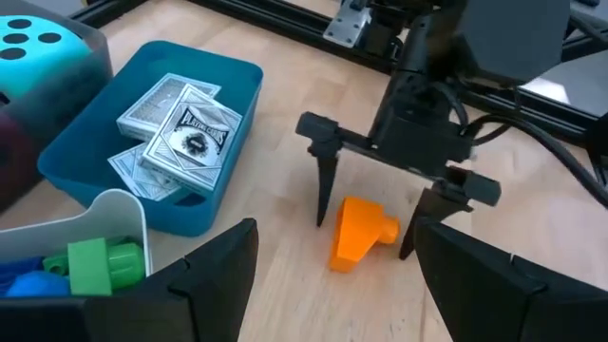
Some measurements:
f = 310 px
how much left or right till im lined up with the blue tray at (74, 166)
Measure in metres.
left by 0.197 metres
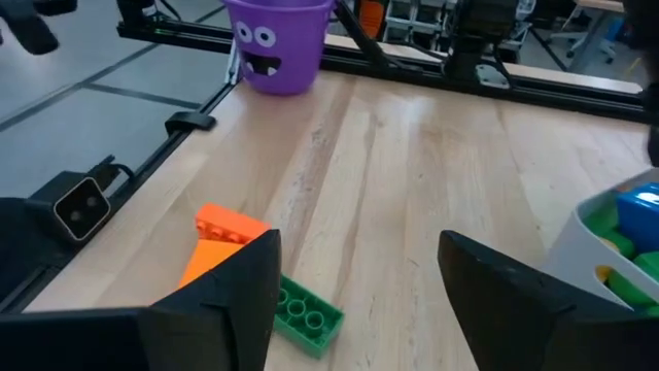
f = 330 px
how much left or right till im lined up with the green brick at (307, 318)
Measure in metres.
left by 0.029 metres
